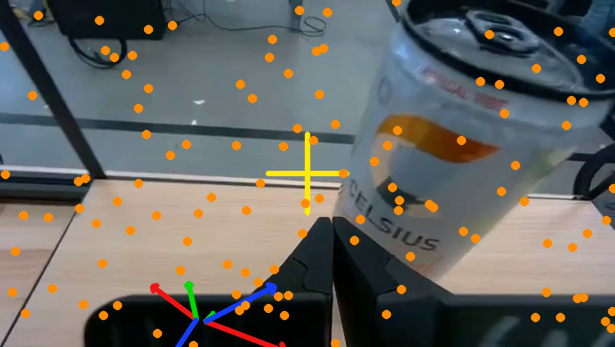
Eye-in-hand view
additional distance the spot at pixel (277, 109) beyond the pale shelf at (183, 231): 5.1 ft
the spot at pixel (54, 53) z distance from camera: 6.2 ft
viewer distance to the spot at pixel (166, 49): 6.7 ft
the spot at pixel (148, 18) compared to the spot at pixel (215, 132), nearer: The spot at pixel (215, 132)
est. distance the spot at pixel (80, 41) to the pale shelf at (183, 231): 7.6 ft
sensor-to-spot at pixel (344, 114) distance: 5.9 ft
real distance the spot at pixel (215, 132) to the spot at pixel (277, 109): 1.2 ft
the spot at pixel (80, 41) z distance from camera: 6.3 ft
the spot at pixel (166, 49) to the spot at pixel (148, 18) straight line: 0.7 ft
